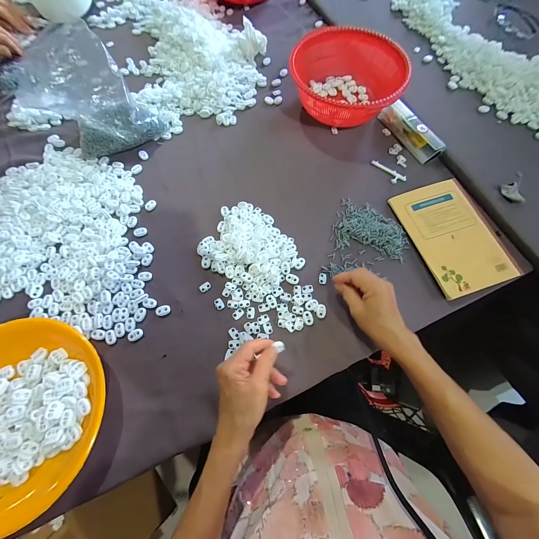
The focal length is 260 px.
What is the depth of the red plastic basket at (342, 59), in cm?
54.3
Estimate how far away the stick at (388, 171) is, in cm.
51.4
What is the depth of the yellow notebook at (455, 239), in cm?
45.3
